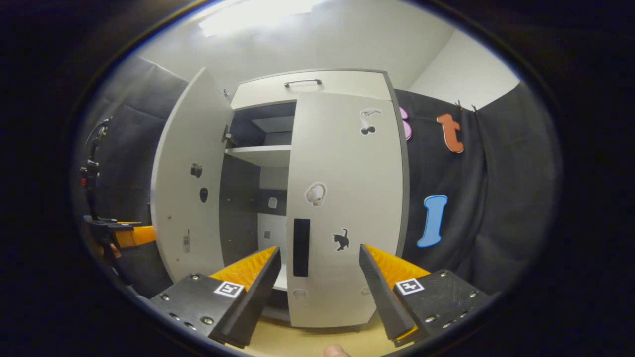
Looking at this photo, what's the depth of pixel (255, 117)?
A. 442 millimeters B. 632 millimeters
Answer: A
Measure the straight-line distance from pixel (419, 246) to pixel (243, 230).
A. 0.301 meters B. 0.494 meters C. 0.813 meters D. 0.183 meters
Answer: C
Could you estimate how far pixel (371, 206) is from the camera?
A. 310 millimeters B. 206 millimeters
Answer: A
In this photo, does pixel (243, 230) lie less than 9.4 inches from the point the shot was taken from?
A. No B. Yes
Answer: A
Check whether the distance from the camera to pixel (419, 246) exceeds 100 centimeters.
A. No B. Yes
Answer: A
